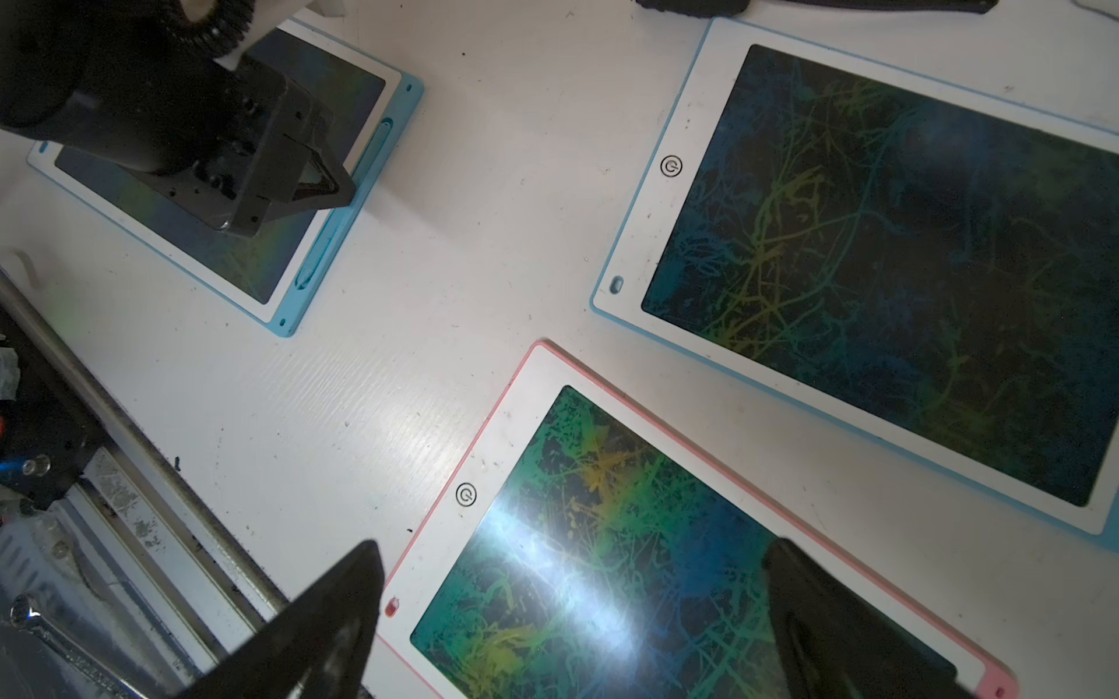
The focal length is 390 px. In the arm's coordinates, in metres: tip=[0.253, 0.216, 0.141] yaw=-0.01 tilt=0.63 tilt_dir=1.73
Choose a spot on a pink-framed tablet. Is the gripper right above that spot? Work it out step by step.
Pink-framed tablet: at (577, 578)
Where the gripper would land: (592, 479)
Gap right in the image ~ -0.010 m
Gap up in the image ~ -0.049 m
Image right, in the arm's axes = (cos(yaw), sin(yaw)) = (cos(-0.01), sin(-0.01)) = (1.000, -0.010)
Image up, in the arm's axes = (-sin(yaw), cos(yaw)) = (0.010, 1.000)
Move = gap right * image right + gap up * image up = -0.010 * (1.000, -0.010) + (-0.049) * (0.010, 1.000) = (-0.010, -0.049) m
Target = tip + move = (0.253, 0.216) + (-0.010, -0.049) = (0.243, 0.167) m
Distance to move = sqrt((-0.010)**2 + (-0.049)**2) = 0.050 m
Lined up (within 0.02 m)? 0.050 >= 0.02, so no
